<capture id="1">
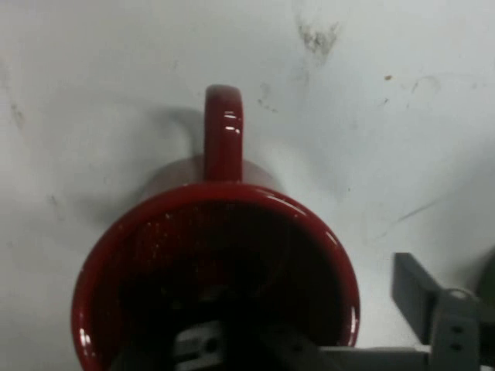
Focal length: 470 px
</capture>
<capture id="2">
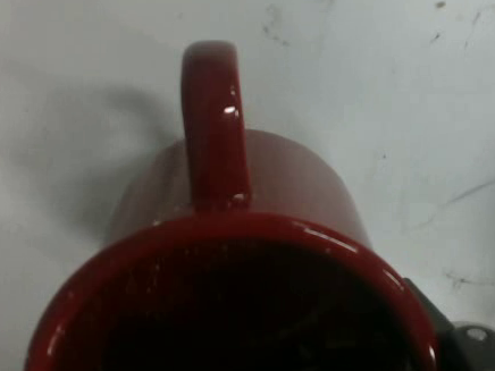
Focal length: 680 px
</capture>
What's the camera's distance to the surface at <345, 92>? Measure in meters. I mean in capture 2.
0.247 m
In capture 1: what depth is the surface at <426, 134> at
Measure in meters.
0.235 m
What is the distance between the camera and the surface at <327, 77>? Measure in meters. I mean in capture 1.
0.223 m
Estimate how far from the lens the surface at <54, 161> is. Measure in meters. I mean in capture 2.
0.246 m
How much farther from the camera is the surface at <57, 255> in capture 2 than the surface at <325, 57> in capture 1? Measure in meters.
0.035 m
